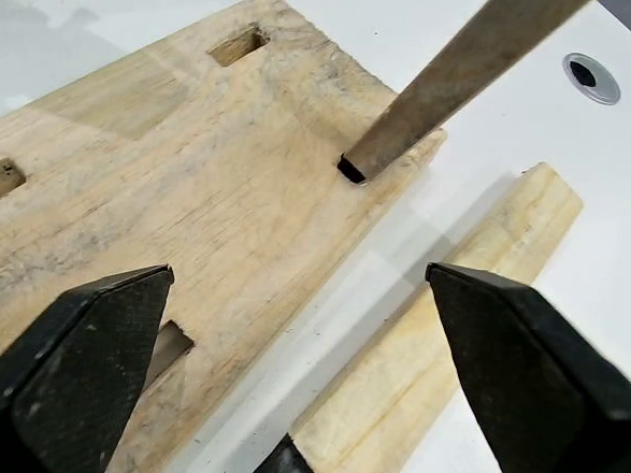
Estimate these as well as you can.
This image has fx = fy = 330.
Q: In this picture, how far from the camera is point (502, 67)? In cm, please.
A: 10.7 centimetres
Q: Between point (117, 238) and point (148, 303), what's the distance? In cm, please.
A: 6.1 centimetres
Q: depth of point (347, 122)
In cm, please.
A: 17.4 centimetres
Q: Please report the distance between the lens and point (161, 464). In cm, please.
A: 10.4 centimetres
Q: How far into the scene is point (369, 472), counting from the camera? In cm, please.
A: 11.4 centimetres
Q: Given 7.5 centimetres, is point (117, 238) nearer the camera than that? (Y/N)
A: N
